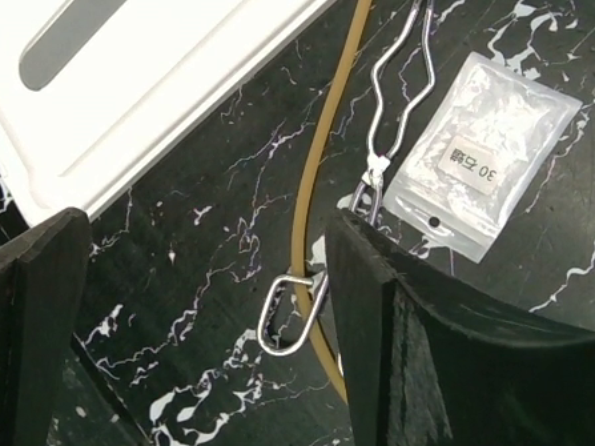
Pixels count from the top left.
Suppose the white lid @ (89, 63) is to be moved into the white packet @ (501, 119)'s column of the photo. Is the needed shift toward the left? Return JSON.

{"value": "no"}

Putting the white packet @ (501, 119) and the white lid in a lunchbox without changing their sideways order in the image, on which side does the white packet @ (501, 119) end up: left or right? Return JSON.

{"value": "right"}

